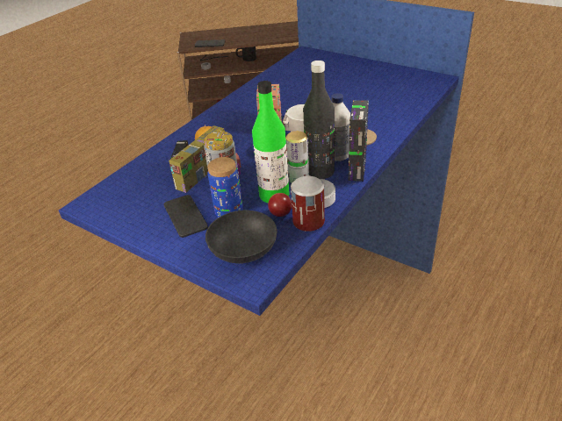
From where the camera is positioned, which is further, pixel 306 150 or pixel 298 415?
pixel 298 415

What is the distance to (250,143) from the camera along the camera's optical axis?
1.530 m

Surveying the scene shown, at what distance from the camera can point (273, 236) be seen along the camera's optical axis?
1.170 m

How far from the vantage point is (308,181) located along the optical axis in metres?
1.180

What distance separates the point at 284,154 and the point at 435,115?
892 millimetres

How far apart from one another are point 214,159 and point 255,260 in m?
0.263

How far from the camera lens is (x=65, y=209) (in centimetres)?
134.1

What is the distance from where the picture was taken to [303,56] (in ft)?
6.510

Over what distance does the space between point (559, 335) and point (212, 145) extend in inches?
64.14

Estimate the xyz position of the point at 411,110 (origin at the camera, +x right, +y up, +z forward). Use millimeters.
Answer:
(399, 308, 1622)

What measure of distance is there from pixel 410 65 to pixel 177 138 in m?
0.860

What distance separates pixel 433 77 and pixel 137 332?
1.530 meters

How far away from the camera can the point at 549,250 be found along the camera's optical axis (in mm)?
2433

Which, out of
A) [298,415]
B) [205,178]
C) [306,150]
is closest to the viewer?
[306,150]

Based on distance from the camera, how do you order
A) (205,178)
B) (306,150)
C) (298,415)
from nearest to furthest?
(306,150), (205,178), (298,415)

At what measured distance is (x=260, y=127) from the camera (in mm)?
1187

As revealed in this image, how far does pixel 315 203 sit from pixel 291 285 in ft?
4.100

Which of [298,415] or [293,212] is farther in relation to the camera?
[298,415]

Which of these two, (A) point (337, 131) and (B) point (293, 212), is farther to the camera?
(A) point (337, 131)

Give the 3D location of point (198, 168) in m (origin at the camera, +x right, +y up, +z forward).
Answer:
(-0.216, 0.108, 1.376)

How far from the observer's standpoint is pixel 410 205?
7.244 ft

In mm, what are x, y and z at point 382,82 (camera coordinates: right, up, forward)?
(341, 432, 1781)

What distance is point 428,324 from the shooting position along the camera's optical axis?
2153 millimetres
